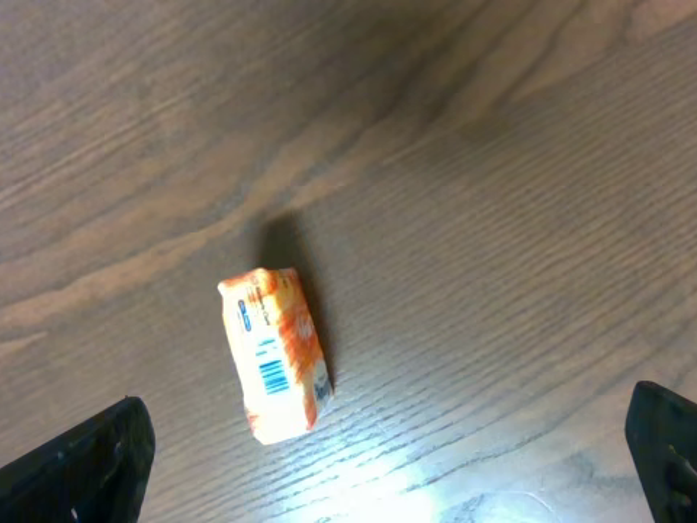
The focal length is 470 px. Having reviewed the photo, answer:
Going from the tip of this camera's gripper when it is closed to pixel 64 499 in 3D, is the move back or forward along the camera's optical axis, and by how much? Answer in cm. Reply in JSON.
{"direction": "back", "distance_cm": 2.1}

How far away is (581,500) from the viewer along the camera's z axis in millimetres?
237

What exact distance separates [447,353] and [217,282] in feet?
0.436

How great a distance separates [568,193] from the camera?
241 mm

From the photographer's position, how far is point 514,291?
0.244 meters

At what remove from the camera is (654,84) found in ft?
0.773

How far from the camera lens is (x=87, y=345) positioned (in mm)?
278

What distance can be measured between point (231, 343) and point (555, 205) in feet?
0.577

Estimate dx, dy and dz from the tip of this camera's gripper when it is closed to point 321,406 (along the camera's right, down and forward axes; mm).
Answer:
(-19, 37, 139)

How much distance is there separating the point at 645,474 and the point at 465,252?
0.552ft

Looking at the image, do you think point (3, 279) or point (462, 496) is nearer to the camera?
point (462, 496)

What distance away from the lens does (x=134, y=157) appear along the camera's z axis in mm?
277

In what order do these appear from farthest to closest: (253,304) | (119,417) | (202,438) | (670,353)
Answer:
1. (202,438)
2. (670,353)
3. (253,304)
4. (119,417)

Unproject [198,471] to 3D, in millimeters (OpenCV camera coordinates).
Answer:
(-83, 117, 268)

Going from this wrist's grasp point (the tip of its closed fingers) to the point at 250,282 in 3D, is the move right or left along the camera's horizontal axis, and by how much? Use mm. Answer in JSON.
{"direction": "left", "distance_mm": 49}

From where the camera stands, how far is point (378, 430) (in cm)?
25.3

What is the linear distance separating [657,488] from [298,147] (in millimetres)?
225

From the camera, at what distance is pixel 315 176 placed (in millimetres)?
261

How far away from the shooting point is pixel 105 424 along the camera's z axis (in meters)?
0.084

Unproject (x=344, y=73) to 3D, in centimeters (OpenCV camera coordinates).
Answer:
(-0.2, -10.4, 26.0)

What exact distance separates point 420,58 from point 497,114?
2.04 inches

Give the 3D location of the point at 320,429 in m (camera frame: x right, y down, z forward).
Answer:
(-0.015, 0.091, 0.258)

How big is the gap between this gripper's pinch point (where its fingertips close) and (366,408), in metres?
0.166

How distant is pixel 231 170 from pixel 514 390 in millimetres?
195

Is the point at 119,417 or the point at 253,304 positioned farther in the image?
the point at 253,304

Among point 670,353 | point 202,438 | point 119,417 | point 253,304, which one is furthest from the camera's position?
point 202,438
